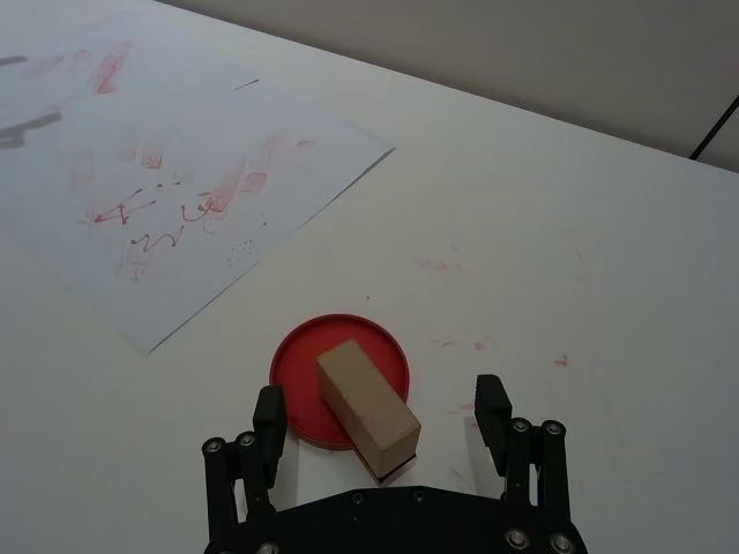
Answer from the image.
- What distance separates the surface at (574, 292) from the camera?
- Roughly 266 millimetres
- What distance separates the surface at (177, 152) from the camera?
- Roughly 313 millimetres
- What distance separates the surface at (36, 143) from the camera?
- Roughly 308 millimetres
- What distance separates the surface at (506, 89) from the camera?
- Roughly 368 millimetres
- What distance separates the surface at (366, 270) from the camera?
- Roughly 268 millimetres
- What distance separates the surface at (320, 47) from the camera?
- Roughly 404 millimetres
